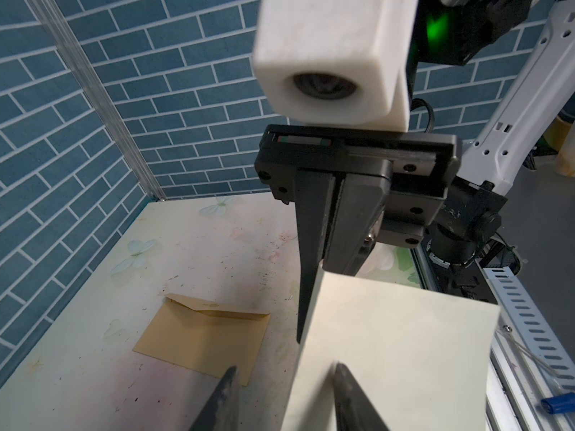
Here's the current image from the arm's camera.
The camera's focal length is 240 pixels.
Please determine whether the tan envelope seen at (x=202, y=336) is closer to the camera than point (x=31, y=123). Yes
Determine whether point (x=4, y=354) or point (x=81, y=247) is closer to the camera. Point (x=4, y=354)
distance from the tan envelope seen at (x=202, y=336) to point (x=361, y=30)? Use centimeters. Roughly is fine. 44 cm
